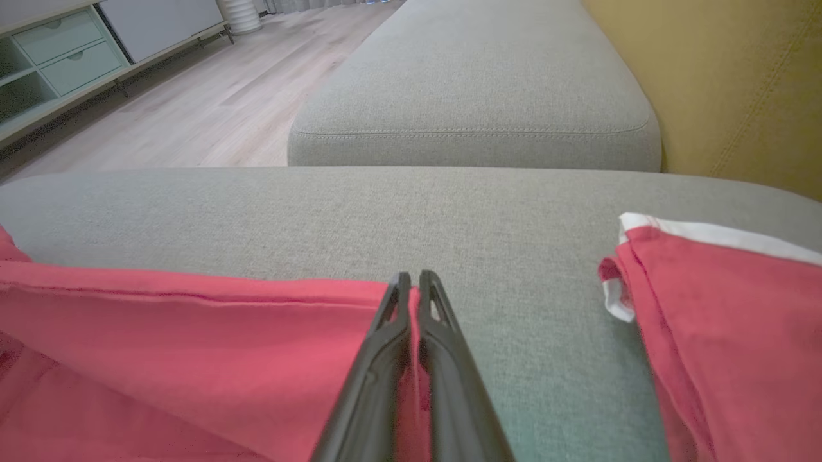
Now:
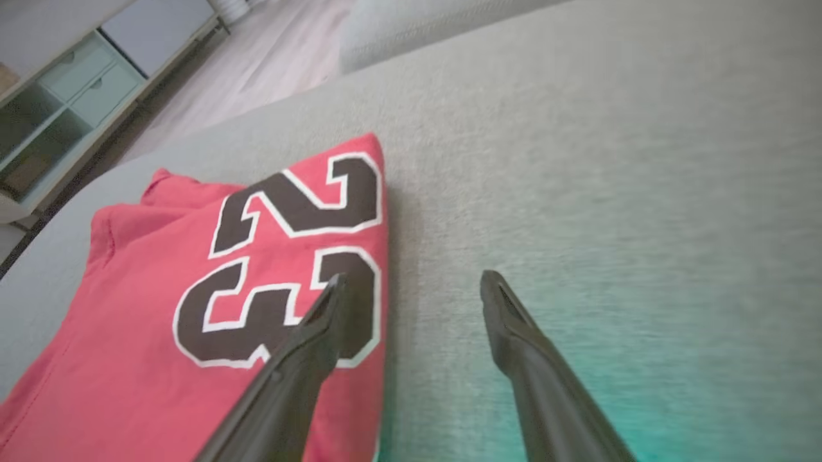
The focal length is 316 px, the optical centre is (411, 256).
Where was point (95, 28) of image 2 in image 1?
[92, 3]
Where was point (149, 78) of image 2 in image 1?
[134, 64]
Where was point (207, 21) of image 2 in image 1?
[214, 25]
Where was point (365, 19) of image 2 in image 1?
[319, 108]
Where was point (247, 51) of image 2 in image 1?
[243, 65]
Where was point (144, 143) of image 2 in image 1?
[108, 124]
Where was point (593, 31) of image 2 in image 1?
[438, 228]
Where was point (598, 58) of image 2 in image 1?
[422, 263]
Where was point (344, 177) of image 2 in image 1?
moved
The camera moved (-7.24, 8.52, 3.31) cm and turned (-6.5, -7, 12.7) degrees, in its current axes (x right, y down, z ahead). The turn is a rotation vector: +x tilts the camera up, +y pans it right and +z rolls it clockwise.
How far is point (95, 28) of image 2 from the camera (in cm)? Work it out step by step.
Same point in image 1: (92, 3)
Lens distortion: too large to triangulate
Depth ≈ 154.1 cm
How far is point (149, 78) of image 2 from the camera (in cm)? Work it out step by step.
Same point in image 1: (134, 64)
Lens distortion: too large to triangulate
Depth ≈ 180.6 cm
